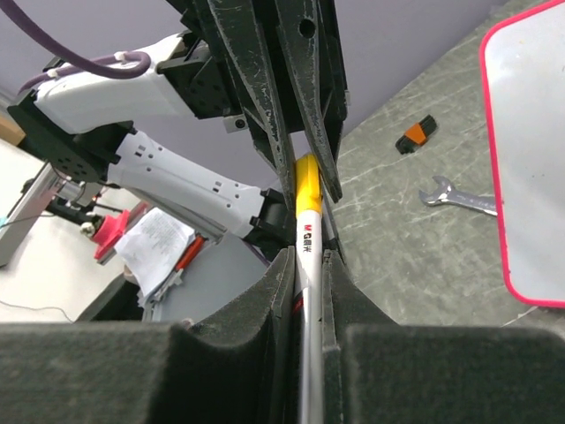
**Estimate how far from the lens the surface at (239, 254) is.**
33.0 inches

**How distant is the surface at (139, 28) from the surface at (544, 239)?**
26.4 inches

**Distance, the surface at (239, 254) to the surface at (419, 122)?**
17.9 inches

